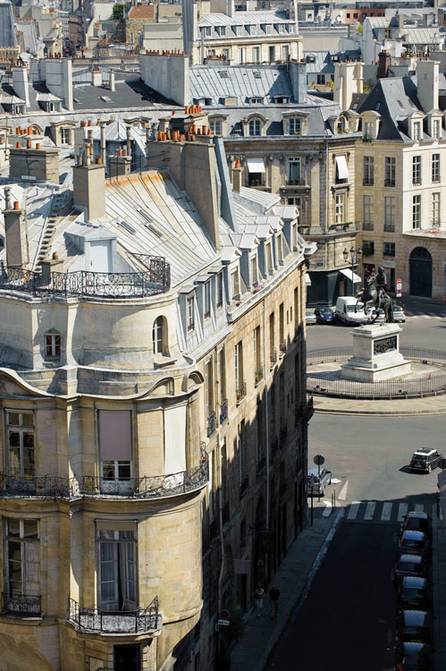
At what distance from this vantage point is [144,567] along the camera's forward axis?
4903cm

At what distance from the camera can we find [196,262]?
59.9 m

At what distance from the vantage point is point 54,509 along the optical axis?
48.9 metres

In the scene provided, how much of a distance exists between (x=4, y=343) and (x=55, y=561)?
22.0 ft

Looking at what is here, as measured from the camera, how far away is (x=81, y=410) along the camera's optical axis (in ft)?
159

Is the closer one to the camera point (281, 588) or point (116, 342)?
point (116, 342)

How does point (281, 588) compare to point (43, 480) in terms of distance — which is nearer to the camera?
point (43, 480)

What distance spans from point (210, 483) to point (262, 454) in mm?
10146

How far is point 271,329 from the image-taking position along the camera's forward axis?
69250mm

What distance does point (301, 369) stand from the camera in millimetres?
77188

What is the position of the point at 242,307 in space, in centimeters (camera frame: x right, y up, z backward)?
(74, 106, -6209)

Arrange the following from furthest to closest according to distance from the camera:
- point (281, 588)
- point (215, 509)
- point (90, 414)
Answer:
point (281, 588) → point (215, 509) → point (90, 414)

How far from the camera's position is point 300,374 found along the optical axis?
253 ft

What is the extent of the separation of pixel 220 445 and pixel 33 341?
12.4 metres

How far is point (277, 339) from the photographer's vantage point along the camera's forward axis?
70.6 metres

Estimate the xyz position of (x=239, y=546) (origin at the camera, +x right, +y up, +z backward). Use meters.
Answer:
(0.61, -8.01, -62.78)

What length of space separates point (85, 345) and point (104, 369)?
3.47 feet

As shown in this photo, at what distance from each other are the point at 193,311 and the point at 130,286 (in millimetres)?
6029

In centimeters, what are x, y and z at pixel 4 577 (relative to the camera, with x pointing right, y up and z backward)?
(-660, -729, -4975)

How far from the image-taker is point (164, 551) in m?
49.2

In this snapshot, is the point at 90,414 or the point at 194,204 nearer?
the point at 90,414

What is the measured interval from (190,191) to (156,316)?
656 inches

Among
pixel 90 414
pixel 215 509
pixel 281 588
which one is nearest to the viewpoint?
pixel 90 414
